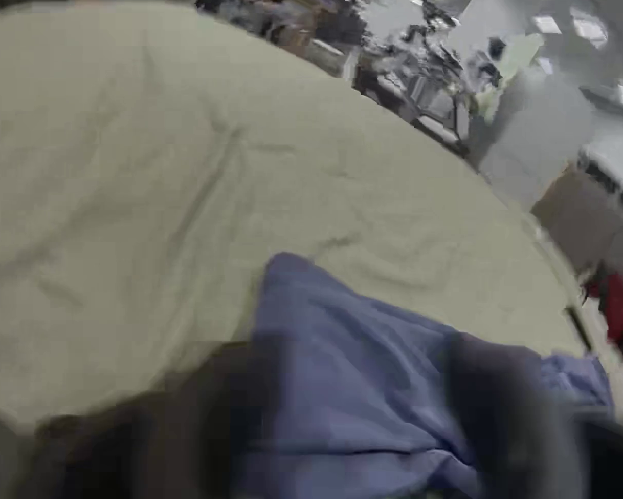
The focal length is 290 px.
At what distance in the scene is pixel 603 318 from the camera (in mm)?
594

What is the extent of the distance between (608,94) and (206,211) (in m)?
9.612

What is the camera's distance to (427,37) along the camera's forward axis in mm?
2712

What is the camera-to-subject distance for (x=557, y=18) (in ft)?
11.604

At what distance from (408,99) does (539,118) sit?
1.764 m

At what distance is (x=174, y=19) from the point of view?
631 mm

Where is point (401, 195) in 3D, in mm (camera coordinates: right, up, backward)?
(149, 88, -462)

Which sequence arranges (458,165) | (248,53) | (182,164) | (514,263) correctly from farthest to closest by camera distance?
(458,165)
(248,53)
(514,263)
(182,164)

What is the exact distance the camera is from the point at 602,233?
2.500ft

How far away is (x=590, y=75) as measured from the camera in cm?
420.3

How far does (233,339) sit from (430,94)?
13.337ft

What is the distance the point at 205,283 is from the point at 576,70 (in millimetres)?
9209

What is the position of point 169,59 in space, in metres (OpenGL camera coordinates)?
(-0.274, 0.326, -0.416)

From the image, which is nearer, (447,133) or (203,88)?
(203,88)

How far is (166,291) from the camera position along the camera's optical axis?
0.581 ft

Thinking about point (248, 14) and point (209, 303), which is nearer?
point (209, 303)

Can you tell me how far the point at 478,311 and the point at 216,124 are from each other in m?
0.417

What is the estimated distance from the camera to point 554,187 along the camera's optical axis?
3.517ft

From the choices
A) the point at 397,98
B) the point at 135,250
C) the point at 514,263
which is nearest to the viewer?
the point at 135,250

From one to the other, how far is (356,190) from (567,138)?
3.640 metres

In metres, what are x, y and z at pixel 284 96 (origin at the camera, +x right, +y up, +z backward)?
(-0.063, 0.306, -0.536)

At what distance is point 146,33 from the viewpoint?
46.3 centimetres

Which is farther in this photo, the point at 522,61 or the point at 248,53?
the point at 522,61
